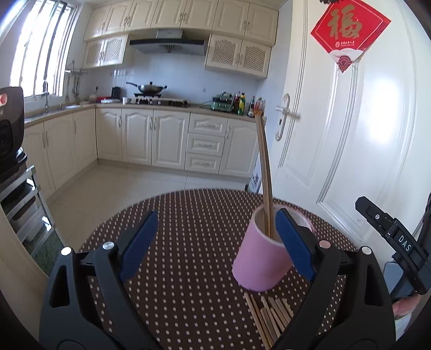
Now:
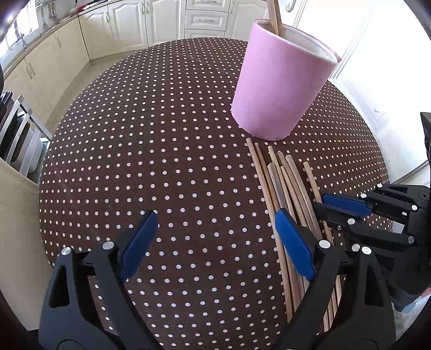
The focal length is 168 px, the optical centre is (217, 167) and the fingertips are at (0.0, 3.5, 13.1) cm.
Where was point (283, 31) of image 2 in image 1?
[273, 225]
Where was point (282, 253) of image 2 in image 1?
out of view
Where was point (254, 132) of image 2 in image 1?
[249, 287]
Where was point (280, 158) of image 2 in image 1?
[270, 302]
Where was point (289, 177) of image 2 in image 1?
[277, 314]
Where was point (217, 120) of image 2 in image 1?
[222, 280]
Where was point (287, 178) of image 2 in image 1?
[275, 316]
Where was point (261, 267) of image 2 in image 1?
out of view
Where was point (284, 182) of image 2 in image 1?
[273, 320]
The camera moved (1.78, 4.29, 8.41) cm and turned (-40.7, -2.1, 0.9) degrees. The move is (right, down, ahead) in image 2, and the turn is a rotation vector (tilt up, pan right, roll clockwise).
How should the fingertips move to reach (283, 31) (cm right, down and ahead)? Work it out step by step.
In image 1: (273, 225)
Lens distortion: too large to triangulate
Depth ≈ 11.1 cm
Right of the camera ≈ 6.2 cm
Down from the camera ≈ -13.0 cm
Offset = (right, down, depth) − fingertips = (6.2, -13.0, 11.1) − (0.0, 3.5, 13.1) = (6.2, -16.5, -2.0) cm
Would the fingertips close on that exact spot? no
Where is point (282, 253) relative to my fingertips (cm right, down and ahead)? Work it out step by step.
In image 1: out of view, so can't triangulate
Depth ≈ 12.0 cm
Right of the camera ≈ 5.5 cm
Down from the camera ≈ 7.2 cm
Offset = (right, down, depth) − fingertips = (5.5, 7.2, 12.0) − (0.0, 3.5, 13.1) = (5.5, 3.7, -1.1) cm
Would the fingertips close on that exact spot? no
